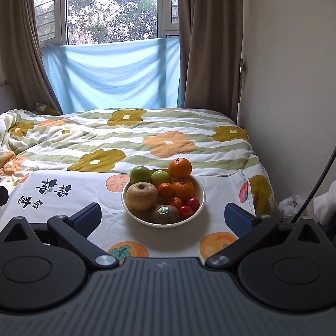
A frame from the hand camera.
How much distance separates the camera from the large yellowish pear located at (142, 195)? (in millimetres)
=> 405 millimetres
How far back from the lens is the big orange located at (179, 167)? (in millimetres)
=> 470 millimetres
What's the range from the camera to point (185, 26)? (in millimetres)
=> 1180 millimetres
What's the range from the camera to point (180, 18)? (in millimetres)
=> 1142 millimetres
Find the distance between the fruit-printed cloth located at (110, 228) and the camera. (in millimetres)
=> 404 millimetres
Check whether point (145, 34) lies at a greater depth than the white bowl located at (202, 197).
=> yep
